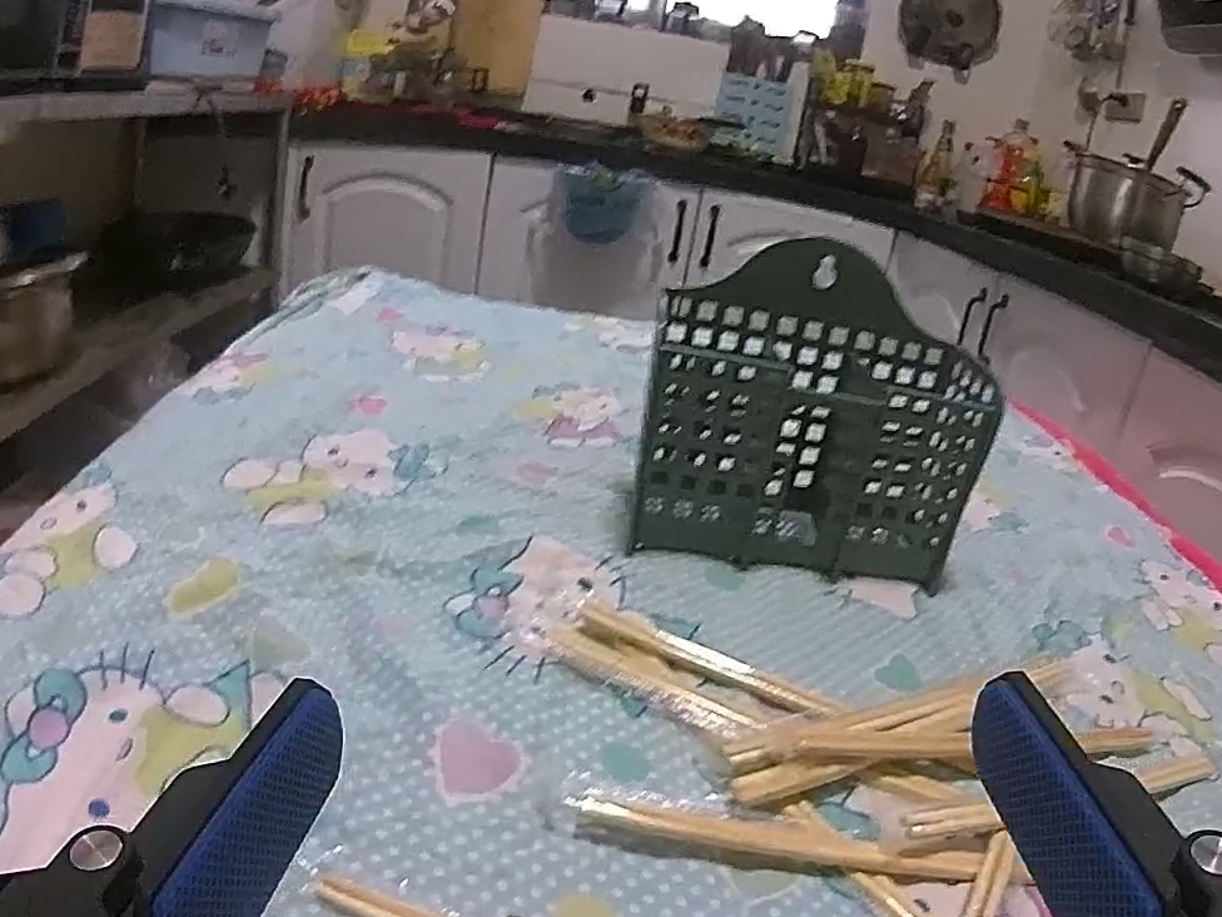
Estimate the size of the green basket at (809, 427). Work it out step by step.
Actual size: about 17.4 cm
Edges: (801, 565), (848, 246)
Size in pixels = sqrt((848 - 801)^2 + (565 - 246)^2) = 322 px
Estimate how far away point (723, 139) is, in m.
1.829
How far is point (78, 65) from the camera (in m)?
0.655
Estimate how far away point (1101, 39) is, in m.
1.466
